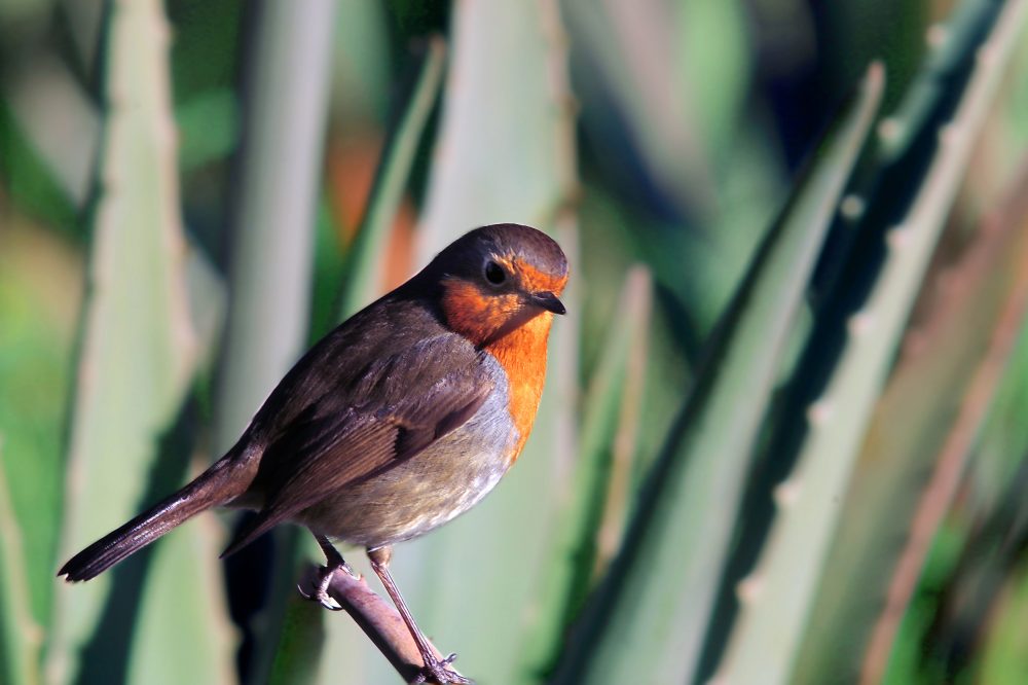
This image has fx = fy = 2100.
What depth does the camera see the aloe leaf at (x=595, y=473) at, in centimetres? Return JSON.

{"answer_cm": 59.6}

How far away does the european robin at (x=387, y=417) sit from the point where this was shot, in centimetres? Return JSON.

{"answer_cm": 55.0}

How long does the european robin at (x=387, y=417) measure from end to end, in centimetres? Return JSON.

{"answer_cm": 14.9}

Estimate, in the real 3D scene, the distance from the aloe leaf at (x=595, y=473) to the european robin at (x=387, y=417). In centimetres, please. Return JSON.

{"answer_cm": 7.5}

